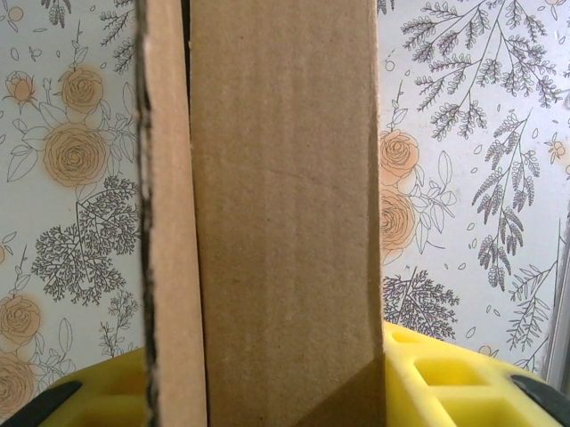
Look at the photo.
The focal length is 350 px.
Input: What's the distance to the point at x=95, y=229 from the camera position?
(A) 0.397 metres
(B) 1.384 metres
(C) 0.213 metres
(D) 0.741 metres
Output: (C) 0.213 metres
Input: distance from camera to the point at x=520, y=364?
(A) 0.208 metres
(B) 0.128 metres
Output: (A) 0.208 metres
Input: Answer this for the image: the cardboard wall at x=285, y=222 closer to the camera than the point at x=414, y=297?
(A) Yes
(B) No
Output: (A) Yes
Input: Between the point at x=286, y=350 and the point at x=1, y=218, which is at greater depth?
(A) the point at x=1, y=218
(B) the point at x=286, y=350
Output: (A) the point at x=1, y=218
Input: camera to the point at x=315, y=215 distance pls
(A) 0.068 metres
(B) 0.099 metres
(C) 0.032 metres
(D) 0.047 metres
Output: (A) 0.068 metres
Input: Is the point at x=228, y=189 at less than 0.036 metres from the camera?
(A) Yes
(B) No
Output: (B) No
